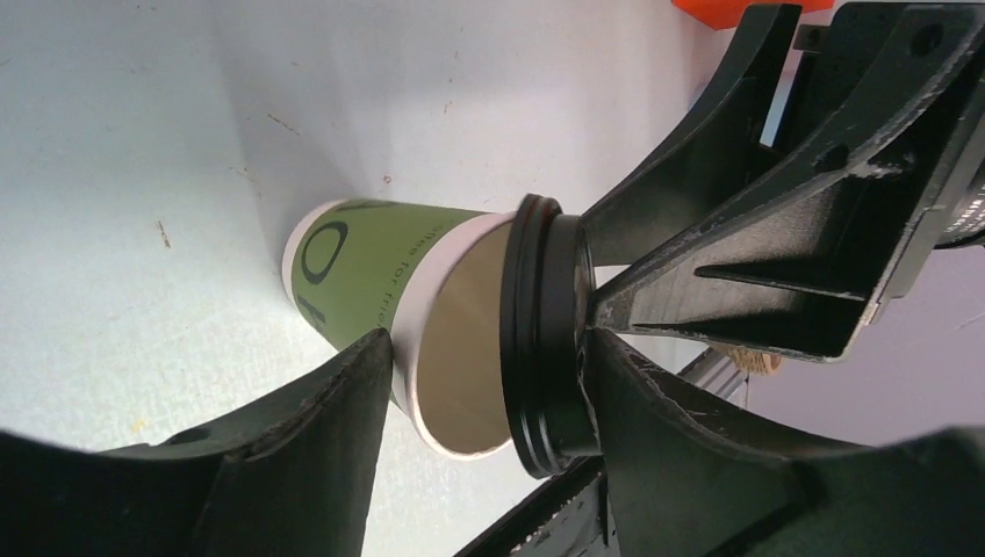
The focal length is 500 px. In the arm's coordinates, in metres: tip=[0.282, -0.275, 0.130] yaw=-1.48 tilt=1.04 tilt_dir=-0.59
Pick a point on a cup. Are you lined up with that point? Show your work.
Cup: pixel (392, 263)
Spot straight below the gripper: (489, 339)
Error right in the image: about -0.011 m
Error up in the image: about 0.021 m
Image right, in the arm's axes = (cos(yaw), sin(yaw)) = (cos(-1.48), sin(-1.48)) = (0.091, -0.996)
Image up, in the arm's axes = (-sin(yaw), cos(yaw)) = (0.996, 0.091)
Move = error right * image right + error up * image up = -0.011 * (0.091, -0.996) + 0.021 * (0.996, 0.091) = (0.020, 0.013) m
Target = tip + move = (0.282, -0.275) + (0.020, 0.013) = (0.302, -0.262) m
Length of the move = sqrt(0.020^2 + 0.013^2) = 0.024 m
Lined up (within 0.02 m)? 0.024 >= 0.02, so no
